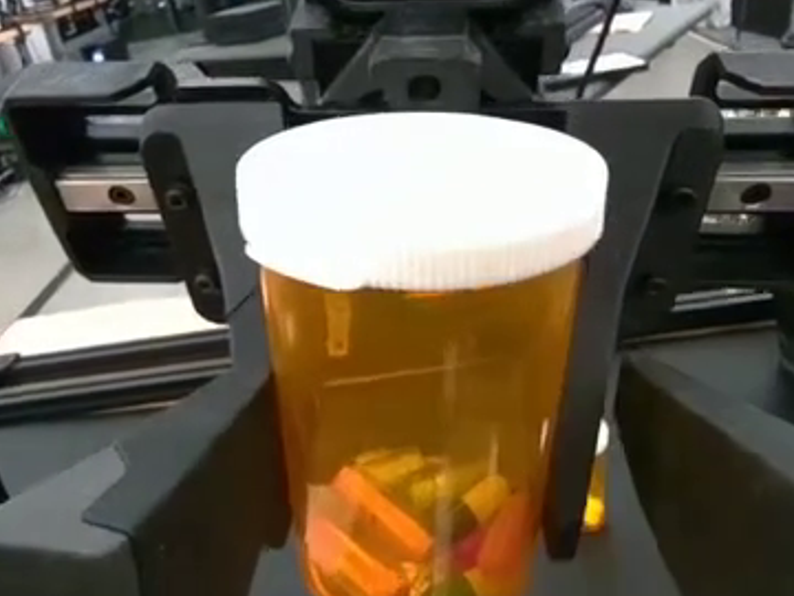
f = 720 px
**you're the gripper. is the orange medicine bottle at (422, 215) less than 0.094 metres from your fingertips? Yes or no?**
Yes.

